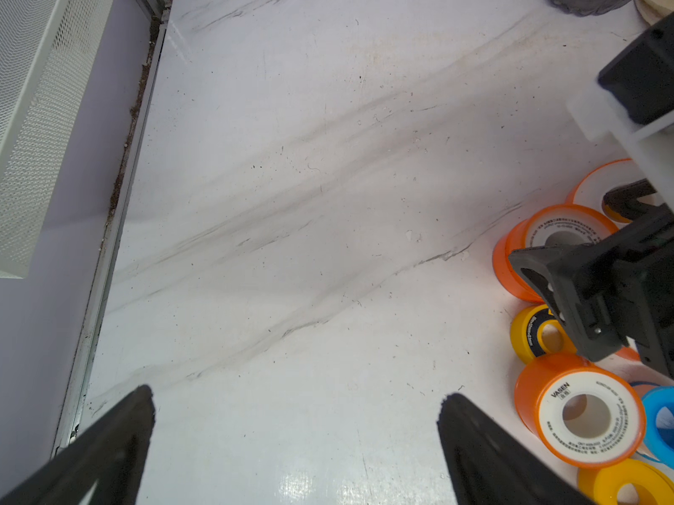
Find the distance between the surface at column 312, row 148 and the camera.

approximately 34.0 cm

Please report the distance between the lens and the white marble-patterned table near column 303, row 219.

approximately 31.8 cm

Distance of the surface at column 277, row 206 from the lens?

approximately 32.4 cm

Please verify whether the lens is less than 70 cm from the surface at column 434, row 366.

yes

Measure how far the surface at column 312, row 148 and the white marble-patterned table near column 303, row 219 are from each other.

approximately 8.7 cm

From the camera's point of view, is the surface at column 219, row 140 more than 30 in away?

no

